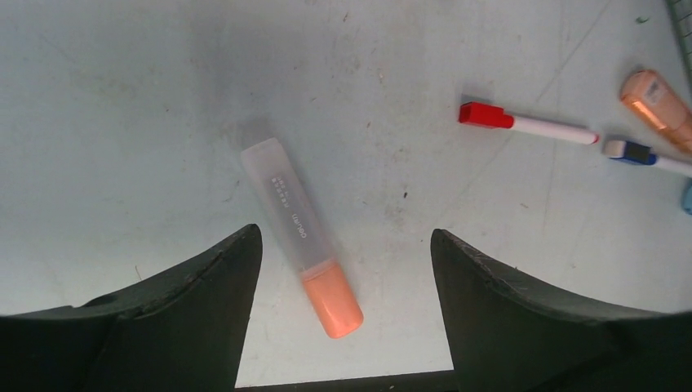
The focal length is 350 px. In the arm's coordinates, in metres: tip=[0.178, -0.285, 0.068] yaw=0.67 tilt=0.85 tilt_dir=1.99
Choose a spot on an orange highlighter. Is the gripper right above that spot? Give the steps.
Orange highlighter: at (296, 229)
Spot straight below the gripper: (321, 222)
Error right in the image ≈ -0.015 m
Error up in the image ≈ -0.002 m
Image right, in the arm's axes = (cos(yaw), sin(yaw)) = (cos(0.67), sin(0.67)) = (0.784, 0.621)
Image up, in the arm's axes = (-sin(yaw), cos(yaw)) = (-0.621, 0.784)
Move = error right × image right + error up × image up = -0.015 × (0.784, 0.621) + (-0.002) × (-0.621, 0.784) = (-0.011, -0.011) m
Target = tip + move = (0.178, -0.285) + (-0.011, -0.011) = (0.167, -0.296) m
Distance to move = √((-0.011)² + (-0.011)²) = 0.016 m
Lined up (within 0.02 m)? 0.016 < 0.02, so yes
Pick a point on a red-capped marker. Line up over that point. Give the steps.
Red-capped marker: at (479, 114)
Spot straight below the gripper: (321, 222)
Error right in the image ≈ 0.097 m
Error up in the image ≈ 0.062 m
Image right, in the arm's axes = (cos(yaw), sin(yaw)) = (cos(0.67), sin(0.67)) = (0.784, 0.621)
Image up, in the arm's axes = (-sin(yaw), cos(yaw)) = (-0.621, 0.784)
Move = error right × image right + error up × image up = 0.097 × (0.784, 0.621) + 0.062 × (-0.621, 0.784) = (0.038, 0.109) m
Target = tip + move = (0.178, -0.285) + (0.038, 0.109) = (0.216, -0.176) m
Distance to move = √(0.038² + 0.109²) = 0.115 m
Already lined up (within 0.02 m)? 0.115 ≥ 0.02, so no
